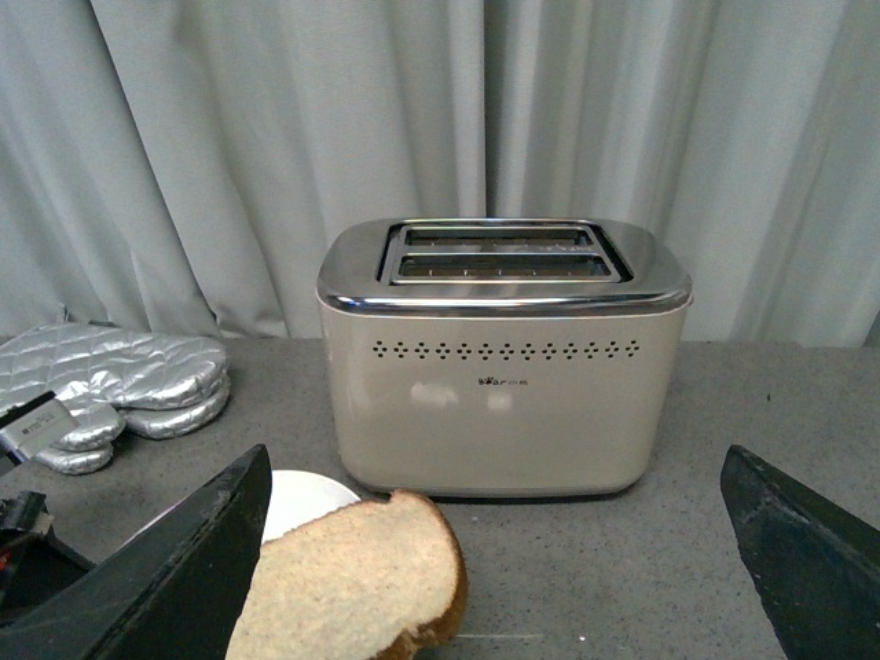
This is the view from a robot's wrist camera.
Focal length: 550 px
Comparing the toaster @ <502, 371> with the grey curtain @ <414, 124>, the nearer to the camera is the toaster.
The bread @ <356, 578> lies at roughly 287 millimeters from the camera.
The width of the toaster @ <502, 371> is 233 millimeters.
